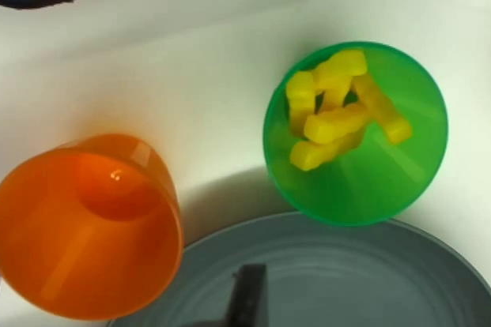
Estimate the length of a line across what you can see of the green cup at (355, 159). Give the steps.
Physical span ≈ 7.9 cm
Edge pixels: (355, 42), (355, 226)
Apparent span = 226 - 42 = 184 px
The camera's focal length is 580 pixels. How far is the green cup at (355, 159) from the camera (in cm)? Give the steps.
Depth = focal length · physical span / apparent span = 580 · 7.9 / 184 = 24.9 cm
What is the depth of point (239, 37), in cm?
29.1
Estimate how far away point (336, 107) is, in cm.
29.1
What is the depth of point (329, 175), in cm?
28.3
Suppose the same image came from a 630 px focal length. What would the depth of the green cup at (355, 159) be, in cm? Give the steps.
Depth = focal length · physical span / apparent span = 630 · 7.9 / 184 = 27.0 cm
